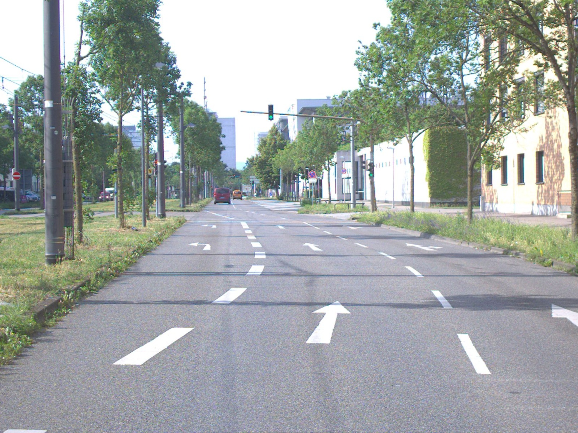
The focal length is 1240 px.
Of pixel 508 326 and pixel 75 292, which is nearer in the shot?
pixel 508 326

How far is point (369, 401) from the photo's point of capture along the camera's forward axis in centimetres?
931

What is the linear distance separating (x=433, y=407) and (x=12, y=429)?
3069 mm

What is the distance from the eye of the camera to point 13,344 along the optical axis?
38.5ft

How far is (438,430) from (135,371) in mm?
3454

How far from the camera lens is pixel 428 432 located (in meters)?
8.08

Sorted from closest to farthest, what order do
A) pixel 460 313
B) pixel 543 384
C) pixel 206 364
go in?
pixel 543 384
pixel 206 364
pixel 460 313

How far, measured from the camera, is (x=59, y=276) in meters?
20.3

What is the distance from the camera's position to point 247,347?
12.5 meters

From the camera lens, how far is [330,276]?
23.1 meters

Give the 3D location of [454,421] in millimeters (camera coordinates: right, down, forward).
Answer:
(1152, 1421, 8640)

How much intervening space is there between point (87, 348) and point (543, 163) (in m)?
50.0

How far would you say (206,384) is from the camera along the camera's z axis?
10.1m

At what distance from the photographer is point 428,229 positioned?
45364mm

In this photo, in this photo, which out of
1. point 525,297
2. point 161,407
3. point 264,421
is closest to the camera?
point 264,421

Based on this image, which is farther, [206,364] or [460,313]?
[460,313]

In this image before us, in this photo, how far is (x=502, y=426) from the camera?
27.5 feet

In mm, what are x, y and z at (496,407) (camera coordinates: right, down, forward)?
(1530, 1396, 9105)

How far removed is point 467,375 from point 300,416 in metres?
2.52

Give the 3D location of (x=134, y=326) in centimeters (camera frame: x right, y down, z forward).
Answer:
(-179, 126, 1432)

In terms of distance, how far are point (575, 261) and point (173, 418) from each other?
18126mm

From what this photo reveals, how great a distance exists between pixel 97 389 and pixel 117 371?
0.88 m

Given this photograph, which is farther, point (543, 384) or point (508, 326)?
point (508, 326)
